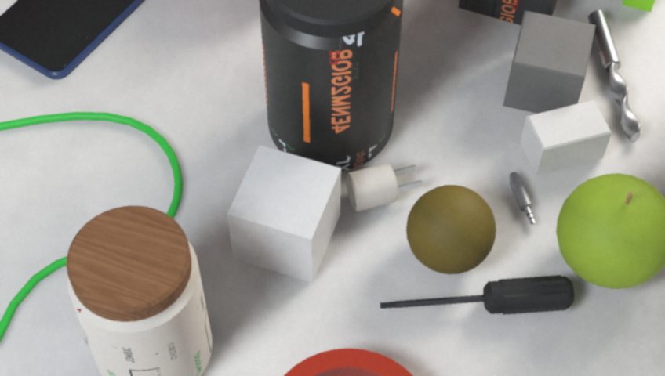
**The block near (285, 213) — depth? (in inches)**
Roughly 27.9 inches from the viewpoint.

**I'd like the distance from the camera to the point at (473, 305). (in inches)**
The point at (473, 305) sits about 29.0 inches away.

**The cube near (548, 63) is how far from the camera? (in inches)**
Approximately 30.7 inches.

